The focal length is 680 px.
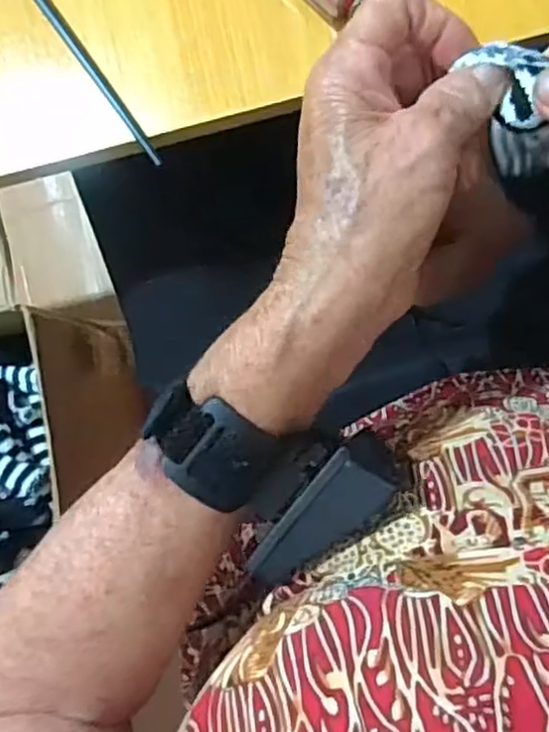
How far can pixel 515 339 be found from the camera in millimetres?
375

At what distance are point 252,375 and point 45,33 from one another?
0.231 metres

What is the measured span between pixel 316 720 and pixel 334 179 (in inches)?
6.62

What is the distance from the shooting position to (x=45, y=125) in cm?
34.3

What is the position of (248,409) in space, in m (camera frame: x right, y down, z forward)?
(-0.008, 0.014, 0.238)

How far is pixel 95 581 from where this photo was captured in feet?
0.847

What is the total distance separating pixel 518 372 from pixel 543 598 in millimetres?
134

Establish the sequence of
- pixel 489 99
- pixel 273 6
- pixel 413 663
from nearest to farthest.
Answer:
pixel 413 663 → pixel 489 99 → pixel 273 6

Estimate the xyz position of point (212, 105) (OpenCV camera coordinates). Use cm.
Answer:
(-2.8, -12.8, 33.2)

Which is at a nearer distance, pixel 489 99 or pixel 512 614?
pixel 512 614

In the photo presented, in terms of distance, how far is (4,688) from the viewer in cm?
26.0

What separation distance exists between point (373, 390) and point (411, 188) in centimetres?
16.7

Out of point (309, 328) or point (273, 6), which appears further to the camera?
point (273, 6)

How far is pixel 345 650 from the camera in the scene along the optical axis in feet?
0.723

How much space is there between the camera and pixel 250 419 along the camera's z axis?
0.785 feet

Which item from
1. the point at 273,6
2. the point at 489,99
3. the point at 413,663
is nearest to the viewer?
the point at 413,663

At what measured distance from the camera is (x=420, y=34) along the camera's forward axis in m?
0.241

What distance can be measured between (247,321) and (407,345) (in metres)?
0.187

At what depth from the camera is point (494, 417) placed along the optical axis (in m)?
0.285

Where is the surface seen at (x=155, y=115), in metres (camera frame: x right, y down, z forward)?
(-0.056, -0.123, 0.335)

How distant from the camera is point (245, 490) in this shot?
10.19 inches

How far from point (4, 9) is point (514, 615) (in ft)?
1.195
